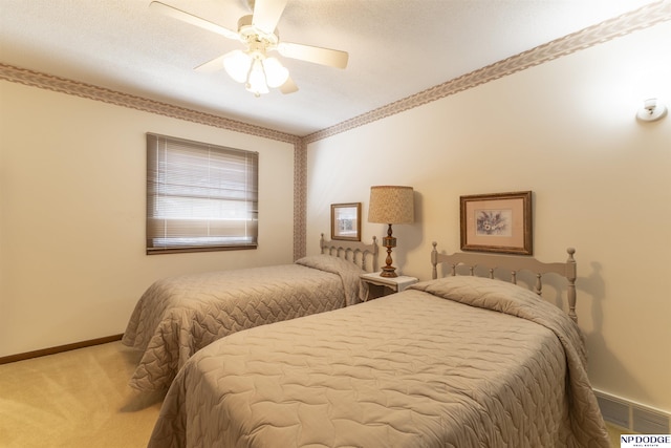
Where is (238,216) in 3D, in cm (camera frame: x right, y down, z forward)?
(-120, -9, 379)

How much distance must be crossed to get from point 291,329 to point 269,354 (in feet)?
0.92

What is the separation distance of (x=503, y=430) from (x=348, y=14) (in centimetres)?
213

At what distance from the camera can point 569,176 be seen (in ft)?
6.63

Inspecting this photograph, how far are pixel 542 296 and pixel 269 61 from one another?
7.58ft

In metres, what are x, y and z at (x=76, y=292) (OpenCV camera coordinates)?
(-2.39, 0.63, 2.82)

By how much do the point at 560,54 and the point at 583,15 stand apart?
0.27 metres

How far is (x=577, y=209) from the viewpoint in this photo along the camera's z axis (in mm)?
1981

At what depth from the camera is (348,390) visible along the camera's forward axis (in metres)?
0.99

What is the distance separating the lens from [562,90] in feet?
6.73

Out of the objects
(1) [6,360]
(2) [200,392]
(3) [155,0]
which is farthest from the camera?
(1) [6,360]

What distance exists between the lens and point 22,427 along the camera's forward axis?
1.77m

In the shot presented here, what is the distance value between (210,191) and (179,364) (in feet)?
7.05

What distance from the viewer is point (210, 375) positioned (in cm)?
114

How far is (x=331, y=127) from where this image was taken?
3.89 m

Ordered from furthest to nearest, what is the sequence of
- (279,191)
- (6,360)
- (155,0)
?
(279,191), (6,360), (155,0)

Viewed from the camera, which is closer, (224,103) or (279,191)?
(224,103)

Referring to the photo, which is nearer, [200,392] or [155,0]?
[200,392]

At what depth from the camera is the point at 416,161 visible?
2.93 m

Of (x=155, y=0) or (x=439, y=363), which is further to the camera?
(x=155, y=0)

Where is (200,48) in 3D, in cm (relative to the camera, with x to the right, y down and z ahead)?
(-96, -125, 219)

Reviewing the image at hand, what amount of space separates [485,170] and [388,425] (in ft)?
7.06

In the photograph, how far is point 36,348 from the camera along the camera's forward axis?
2.66 metres
